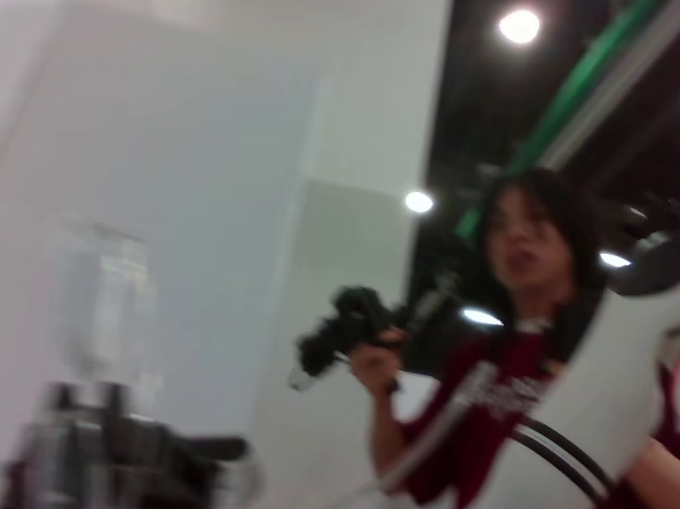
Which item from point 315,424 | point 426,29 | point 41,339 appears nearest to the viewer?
point 41,339

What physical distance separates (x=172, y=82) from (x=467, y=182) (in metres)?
2.94

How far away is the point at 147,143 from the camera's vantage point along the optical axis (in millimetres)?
859

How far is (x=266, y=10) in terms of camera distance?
6.510ft

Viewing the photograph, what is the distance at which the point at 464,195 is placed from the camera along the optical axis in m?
3.68

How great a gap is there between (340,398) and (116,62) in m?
0.94

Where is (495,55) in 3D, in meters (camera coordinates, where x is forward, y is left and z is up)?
(3.281, -0.722, 0.930)

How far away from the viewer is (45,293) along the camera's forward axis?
765 mm

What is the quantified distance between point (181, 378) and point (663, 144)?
3.01 m

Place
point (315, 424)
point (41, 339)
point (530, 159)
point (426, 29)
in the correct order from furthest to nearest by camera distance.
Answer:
point (530, 159)
point (426, 29)
point (315, 424)
point (41, 339)

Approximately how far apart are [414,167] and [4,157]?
1235 mm

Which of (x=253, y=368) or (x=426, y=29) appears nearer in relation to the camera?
(x=253, y=368)

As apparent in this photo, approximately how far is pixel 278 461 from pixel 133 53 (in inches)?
36.17

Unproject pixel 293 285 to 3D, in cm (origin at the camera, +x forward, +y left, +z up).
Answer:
(167.6, 11.2, -7.5)

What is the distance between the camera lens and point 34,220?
0.79 metres

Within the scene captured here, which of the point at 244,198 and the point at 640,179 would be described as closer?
the point at 244,198

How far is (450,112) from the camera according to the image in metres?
3.61

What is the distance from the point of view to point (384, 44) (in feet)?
6.67

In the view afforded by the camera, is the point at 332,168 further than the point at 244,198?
Yes

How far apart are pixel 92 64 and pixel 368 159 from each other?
3.462ft

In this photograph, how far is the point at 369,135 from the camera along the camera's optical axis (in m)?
1.90

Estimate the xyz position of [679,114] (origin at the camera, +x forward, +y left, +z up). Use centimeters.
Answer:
(303.1, -145.6, 60.0)

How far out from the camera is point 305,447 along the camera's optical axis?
150.9 cm
